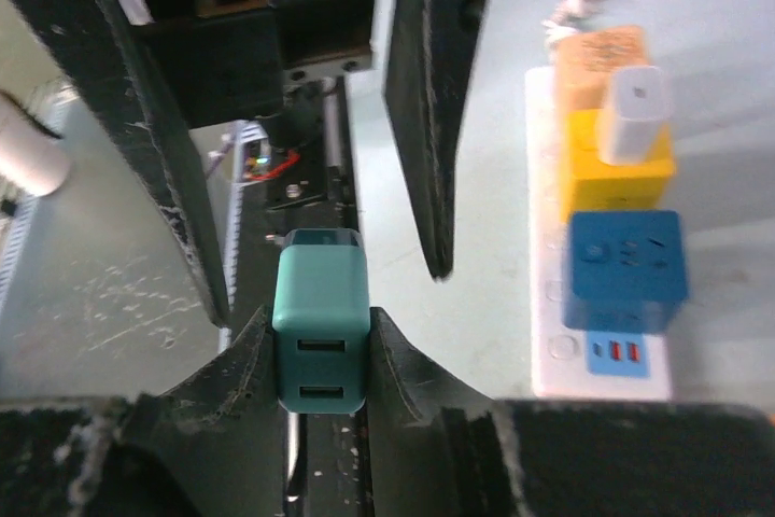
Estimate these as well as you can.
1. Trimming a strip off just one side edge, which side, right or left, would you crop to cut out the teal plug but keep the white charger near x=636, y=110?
left
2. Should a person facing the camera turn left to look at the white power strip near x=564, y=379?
yes
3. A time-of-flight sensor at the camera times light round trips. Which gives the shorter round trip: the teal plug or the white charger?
the teal plug
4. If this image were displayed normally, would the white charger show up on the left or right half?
right
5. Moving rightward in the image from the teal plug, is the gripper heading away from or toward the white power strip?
toward
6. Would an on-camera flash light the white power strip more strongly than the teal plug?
no
